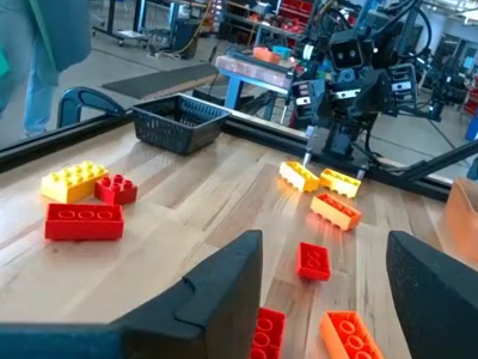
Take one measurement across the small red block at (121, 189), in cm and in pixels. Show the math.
Actual span ≈ 4.5 cm
Opposite edges: (95, 189), (136, 189)
Span in pixels = 136 - 95 = 41 px
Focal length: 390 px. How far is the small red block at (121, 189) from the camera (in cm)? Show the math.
Depth = focal length × actual span / span in pixels = 390 × 4.5 / 41 = 42.8 cm
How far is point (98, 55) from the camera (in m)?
4.11
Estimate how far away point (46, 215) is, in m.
0.38
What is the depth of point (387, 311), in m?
0.40
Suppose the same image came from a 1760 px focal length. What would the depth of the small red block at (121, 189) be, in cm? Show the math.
Depth = focal length × actual span / span in pixels = 1760 × 4.5 / 41 = 193.2 cm
